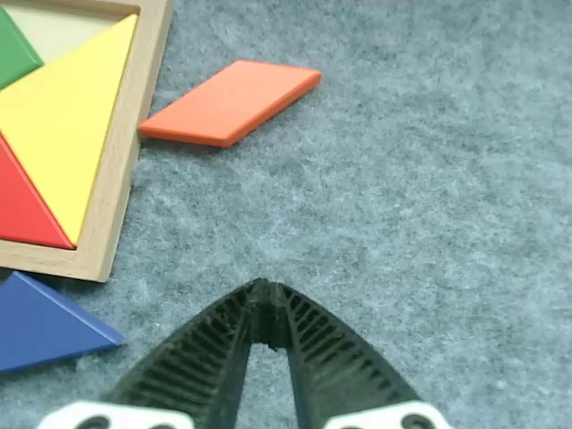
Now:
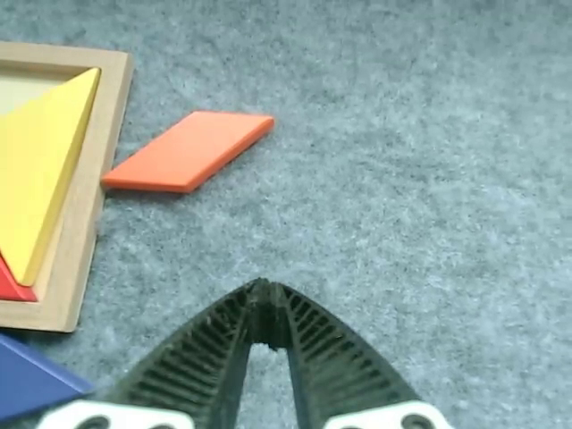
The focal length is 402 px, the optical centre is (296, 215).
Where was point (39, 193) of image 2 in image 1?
[74, 137]
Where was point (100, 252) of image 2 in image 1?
[134, 203]
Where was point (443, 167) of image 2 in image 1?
[498, 138]
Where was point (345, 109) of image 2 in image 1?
[396, 68]
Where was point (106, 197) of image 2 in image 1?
[142, 147]
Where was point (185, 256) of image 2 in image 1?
[221, 214]
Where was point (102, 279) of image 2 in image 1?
[135, 231]
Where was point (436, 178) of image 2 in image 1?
[489, 149]
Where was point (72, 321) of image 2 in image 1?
[105, 271]
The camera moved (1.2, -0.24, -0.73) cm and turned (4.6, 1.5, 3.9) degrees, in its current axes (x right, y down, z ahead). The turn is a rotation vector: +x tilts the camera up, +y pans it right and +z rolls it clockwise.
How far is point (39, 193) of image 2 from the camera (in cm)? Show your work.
Match in image 1: (74, 137)
Lens distortion: small
With the camera's turn undone = (74, 137) rotated by (-4.6, -1.5, -3.9) degrees = (59, 185)
Parallax in x = 59 - 39 = 20 px
Pixels from centre = 59 - 296 = -237 px
Depth = (focal length · move right - pixels from centre · move ahead) / parallax = (402 · 1.2 - (-237) · (-0.73)) / 20 = (482.4 - 173.01) / 20 = 309.39 / 20 = 15.5 cm
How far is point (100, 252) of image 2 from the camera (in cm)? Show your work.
Match in image 1: (134, 203)
Lens distortion: small
With the camera's turn undone = (134, 203) rotated by (-4.6, -1.5, -3.9) degrees = (122, 247)
Parallax in x = 122 - 100 = 22 px
Pixels from centre = 122 - 296 = -174 px
Depth = (focal length · move right - pixels from centre · move ahead) / parallax = (402 · 1.2 - (-174) · (-0.73)) / 22 = (482.4 - 127.02) / 22 = 355.38 / 22 = 16.2 cm
